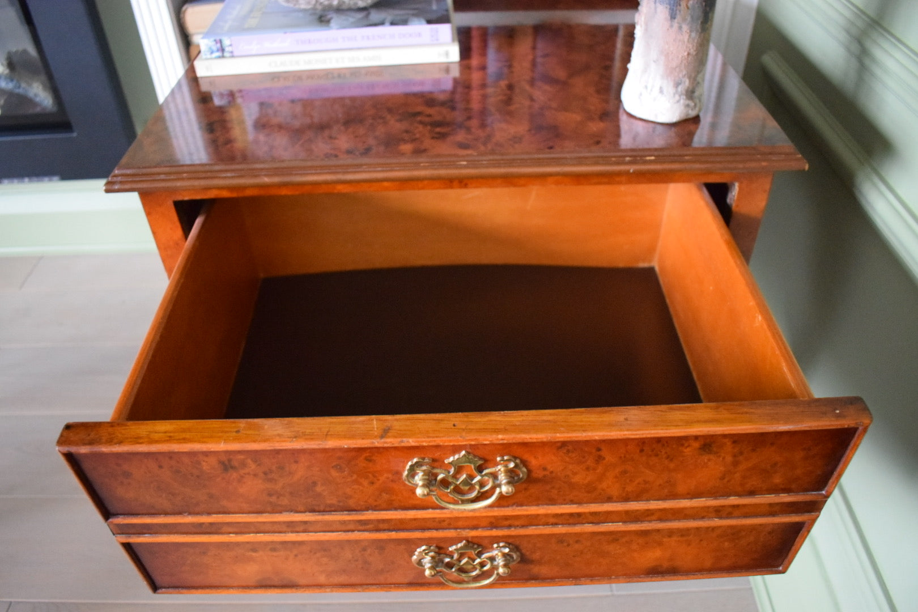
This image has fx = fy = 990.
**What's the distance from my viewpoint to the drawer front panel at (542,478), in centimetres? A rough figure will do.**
I'd say 66 cm.

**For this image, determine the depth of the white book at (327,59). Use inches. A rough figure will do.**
It's about 34 in away.

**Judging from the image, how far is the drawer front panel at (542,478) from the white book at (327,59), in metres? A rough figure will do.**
Somewhere around 0.43 m.

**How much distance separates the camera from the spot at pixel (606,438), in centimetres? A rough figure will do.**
It's 63 cm away.

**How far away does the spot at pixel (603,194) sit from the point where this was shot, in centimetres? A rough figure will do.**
It's roughly 96 cm from the lens.

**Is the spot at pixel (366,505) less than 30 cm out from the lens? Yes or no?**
No

